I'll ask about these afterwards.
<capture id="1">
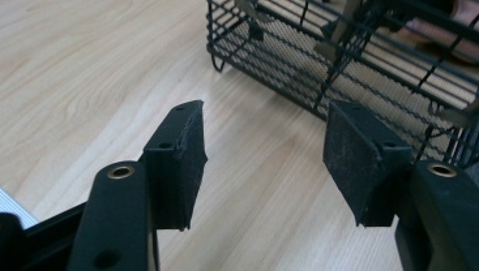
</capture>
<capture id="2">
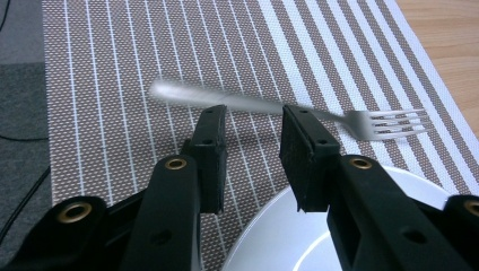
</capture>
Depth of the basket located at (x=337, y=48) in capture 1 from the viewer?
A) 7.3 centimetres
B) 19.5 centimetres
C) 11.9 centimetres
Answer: B
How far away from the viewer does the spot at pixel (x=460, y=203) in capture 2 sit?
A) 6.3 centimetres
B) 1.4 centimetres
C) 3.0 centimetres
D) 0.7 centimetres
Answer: A
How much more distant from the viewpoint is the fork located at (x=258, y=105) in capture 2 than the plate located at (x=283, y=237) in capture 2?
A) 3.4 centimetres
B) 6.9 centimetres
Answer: A
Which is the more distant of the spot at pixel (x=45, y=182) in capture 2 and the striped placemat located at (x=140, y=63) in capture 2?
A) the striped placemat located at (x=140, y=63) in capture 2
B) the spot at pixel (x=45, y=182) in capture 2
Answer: B
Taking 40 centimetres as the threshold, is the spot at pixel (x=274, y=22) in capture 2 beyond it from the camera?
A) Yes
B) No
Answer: B
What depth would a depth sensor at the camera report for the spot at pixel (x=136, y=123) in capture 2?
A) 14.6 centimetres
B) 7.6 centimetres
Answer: A
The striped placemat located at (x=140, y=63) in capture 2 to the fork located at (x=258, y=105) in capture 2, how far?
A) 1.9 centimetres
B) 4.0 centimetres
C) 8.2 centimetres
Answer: C
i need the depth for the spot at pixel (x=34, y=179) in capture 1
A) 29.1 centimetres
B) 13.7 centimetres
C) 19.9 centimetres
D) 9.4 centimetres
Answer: C
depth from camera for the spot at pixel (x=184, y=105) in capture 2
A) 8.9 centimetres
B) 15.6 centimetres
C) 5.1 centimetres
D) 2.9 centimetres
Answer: B
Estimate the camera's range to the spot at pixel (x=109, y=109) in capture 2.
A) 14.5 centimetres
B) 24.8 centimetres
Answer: A
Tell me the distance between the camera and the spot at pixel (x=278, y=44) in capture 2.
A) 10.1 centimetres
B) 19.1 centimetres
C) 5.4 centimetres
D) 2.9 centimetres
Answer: B
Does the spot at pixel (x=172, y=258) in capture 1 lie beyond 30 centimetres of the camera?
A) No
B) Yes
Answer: A
